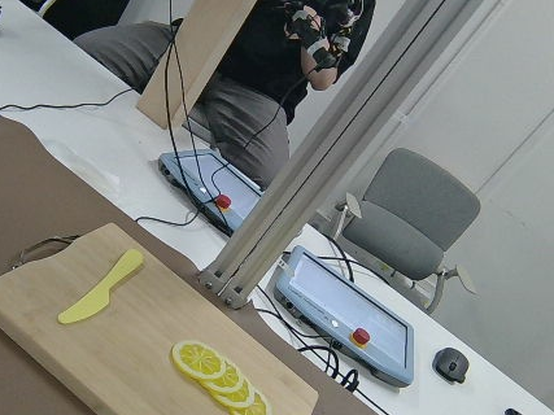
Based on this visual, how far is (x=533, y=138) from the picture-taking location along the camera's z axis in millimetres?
2462

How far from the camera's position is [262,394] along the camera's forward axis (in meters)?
0.638

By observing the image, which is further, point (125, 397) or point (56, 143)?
point (56, 143)

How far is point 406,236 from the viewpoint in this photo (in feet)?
7.890

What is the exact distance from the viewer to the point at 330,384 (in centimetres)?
76.9

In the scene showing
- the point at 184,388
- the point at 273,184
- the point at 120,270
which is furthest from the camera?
the point at 273,184

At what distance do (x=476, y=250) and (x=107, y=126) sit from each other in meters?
1.881

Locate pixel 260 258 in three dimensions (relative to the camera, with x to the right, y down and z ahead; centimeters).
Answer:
(-2.1, 6.3, 73.4)

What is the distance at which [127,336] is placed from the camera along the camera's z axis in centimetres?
58.4

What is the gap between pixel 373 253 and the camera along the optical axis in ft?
7.978

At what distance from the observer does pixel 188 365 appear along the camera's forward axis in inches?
23.53

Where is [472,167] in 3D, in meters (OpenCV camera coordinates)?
(0.795, -0.159, 2.544)

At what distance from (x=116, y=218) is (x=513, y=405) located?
1.006 m

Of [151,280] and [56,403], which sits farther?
[151,280]

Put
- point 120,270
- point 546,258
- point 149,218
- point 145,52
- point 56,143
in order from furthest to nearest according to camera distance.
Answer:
point 546,258 → point 145,52 → point 149,218 → point 56,143 → point 120,270

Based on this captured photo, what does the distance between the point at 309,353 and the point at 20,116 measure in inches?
25.98

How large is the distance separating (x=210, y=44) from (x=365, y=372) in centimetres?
77.1

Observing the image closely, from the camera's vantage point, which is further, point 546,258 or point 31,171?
point 546,258

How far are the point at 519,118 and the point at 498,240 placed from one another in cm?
50.8

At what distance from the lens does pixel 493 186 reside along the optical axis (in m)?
2.547

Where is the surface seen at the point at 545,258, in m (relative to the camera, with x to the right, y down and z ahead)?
(1.105, 0.215, 2.580)

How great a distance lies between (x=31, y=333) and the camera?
51.2 centimetres

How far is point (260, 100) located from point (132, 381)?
123.9cm
